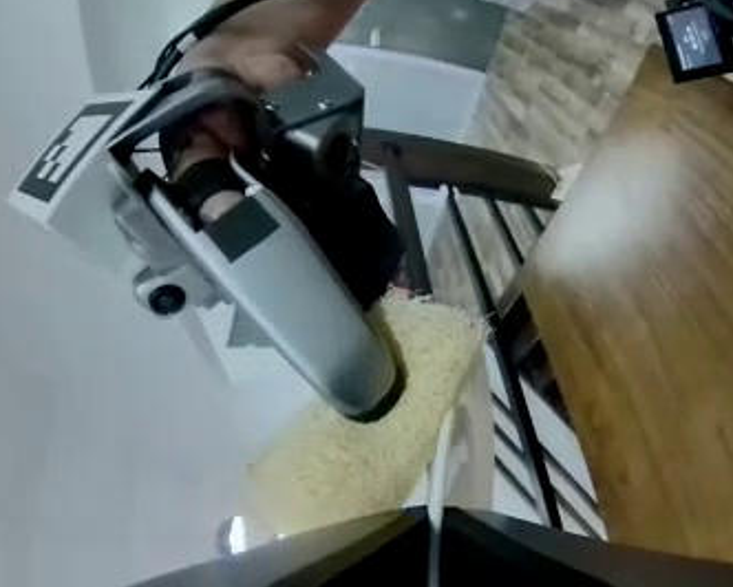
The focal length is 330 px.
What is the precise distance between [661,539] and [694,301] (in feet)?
1.255

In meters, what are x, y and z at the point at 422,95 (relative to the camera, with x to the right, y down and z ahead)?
(0.437, -1.756, 2.777)

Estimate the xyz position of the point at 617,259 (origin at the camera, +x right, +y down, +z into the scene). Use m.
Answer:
(0.426, -0.073, 0.483)

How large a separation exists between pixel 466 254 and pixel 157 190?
3.180 ft

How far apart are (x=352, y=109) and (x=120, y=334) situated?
2.601 m

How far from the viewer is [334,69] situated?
0.491 feet

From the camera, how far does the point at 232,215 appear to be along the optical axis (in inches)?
4.04

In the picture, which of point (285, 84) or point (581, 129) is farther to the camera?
point (581, 129)

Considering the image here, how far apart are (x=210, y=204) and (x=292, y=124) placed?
52mm

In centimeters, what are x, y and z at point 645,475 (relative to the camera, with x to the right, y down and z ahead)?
(43.9, 28.3, 36.6)

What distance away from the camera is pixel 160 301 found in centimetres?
15.5

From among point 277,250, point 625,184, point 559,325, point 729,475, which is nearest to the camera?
point 277,250

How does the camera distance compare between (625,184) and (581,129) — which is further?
(581,129)

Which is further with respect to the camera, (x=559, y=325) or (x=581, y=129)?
(x=581, y=129)

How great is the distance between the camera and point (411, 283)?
2.860 ft

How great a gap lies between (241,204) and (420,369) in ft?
0.250

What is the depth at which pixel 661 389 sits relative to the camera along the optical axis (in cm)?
36.8

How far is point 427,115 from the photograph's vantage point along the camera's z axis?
290.0 centimetres

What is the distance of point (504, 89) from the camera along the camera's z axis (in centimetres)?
229.8

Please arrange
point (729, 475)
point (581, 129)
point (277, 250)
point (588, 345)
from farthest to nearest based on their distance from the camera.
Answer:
point (581, 129)
point (588, 345)
point (729, 475)
point (277, 250)

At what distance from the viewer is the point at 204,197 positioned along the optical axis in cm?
11.0

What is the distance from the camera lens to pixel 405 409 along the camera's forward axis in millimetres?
98

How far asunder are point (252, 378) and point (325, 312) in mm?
3478
